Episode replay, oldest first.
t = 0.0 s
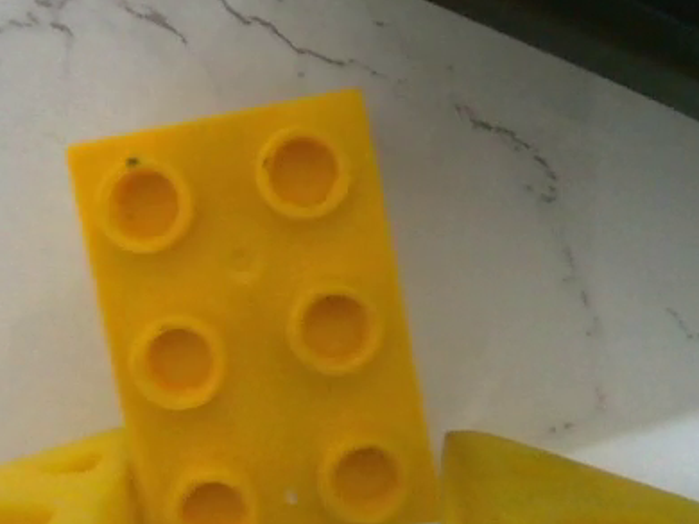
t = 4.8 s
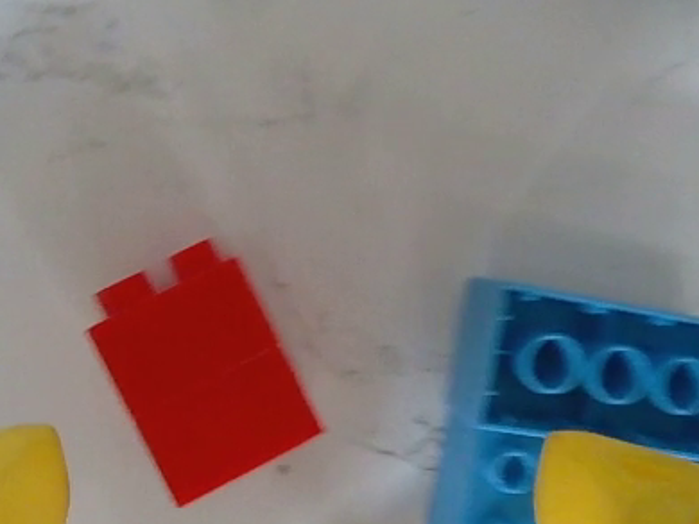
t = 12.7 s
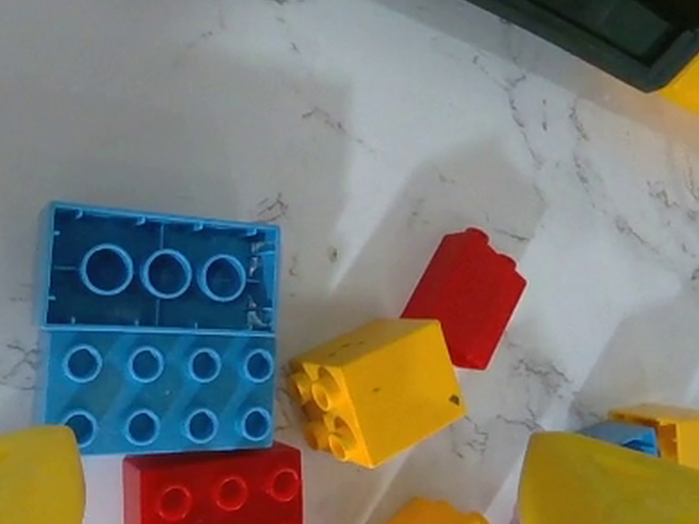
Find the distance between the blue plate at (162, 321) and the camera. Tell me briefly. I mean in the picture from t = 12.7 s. Roughly 18.6 cm.
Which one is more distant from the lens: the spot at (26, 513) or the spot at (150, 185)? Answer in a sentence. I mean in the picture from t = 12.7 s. It would be the spot at (150, 185).
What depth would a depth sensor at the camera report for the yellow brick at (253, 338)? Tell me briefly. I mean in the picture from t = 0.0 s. Close to 7.7 cm.
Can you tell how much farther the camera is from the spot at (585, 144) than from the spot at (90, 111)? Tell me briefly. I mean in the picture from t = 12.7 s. Estimated 11.0 cm.
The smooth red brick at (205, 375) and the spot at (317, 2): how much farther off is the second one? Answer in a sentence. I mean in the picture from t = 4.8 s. That's about 3.2 cm.
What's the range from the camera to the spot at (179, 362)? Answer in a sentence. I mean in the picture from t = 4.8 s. The camera is 13.0 cm from the spot at (179, 362).
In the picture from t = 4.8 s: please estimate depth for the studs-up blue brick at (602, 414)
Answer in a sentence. It's about 16.1 cm away.
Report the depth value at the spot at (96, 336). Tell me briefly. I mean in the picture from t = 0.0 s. Roughly 9.1 cm.
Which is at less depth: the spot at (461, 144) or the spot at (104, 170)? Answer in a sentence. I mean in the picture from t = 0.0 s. I'd say the spot at (104, 170).
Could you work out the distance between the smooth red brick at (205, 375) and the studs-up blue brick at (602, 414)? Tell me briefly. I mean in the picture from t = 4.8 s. Looks like 9.0 cm.
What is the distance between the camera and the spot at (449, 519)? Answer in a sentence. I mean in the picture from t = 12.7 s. Its depth is about 23.0 cm.
